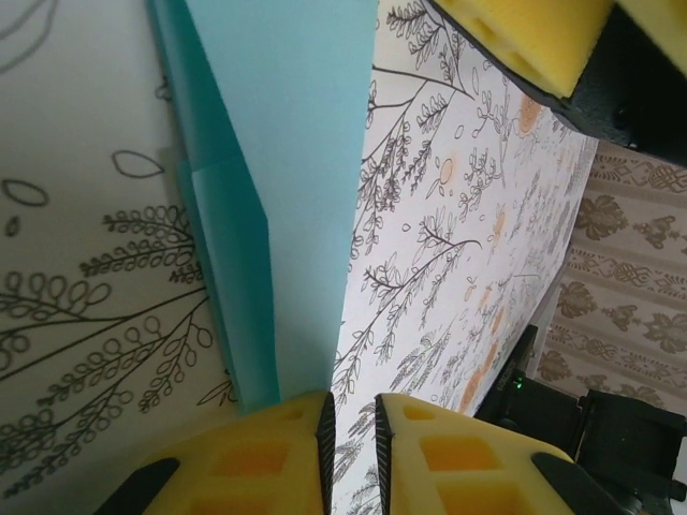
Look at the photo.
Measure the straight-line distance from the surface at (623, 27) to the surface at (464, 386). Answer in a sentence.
The distance of the surface at (623, 27) from the surface at (464, 386) is about 23.8 centimeters.
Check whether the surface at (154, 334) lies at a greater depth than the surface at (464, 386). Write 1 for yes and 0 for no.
0
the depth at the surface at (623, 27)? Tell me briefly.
The depth of the surface at (623, 27) is 7.9 centimeters.
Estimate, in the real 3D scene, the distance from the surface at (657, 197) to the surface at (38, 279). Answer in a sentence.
The direct distance between the surface at (657, 197) and the surface at (38, 279) works out to 65.3 centimeters.
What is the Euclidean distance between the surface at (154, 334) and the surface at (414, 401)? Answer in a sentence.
Between the surface at (154, 334) and the surface at (414, 401), the distance is 5.1 centimeters.
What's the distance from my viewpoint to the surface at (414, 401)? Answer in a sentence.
The surface at (414, 401) lies at roughly 8.4 centimeters from the camera.
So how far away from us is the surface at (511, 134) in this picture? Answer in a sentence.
In camera coordinates, the surface at (511, 134) has a depth of 19.0 centimeters.
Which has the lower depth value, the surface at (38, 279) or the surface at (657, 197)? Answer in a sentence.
Of the surface at (38, 279) and the surface at (657, 197), nearest the camera position is the surface at (38, 279).
